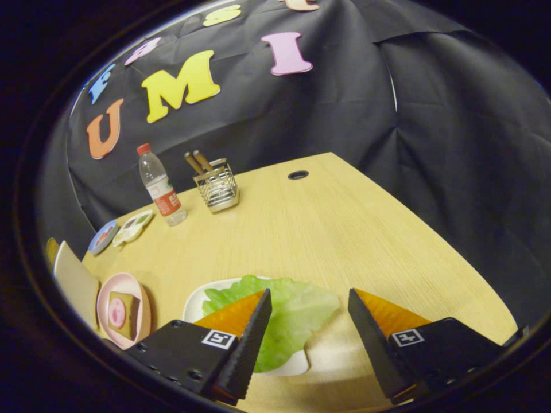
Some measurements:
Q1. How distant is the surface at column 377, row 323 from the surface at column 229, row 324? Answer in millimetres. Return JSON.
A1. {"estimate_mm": 88}

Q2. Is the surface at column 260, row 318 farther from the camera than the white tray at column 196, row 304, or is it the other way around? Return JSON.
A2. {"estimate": "white tray at column 196, row 304"}

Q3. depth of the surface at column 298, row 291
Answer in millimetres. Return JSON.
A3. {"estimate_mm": 175}

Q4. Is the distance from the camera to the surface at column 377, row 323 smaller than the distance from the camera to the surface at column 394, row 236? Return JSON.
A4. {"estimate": true}

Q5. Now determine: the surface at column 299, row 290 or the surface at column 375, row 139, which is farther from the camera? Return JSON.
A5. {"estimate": "surface at column 375, row 139"}

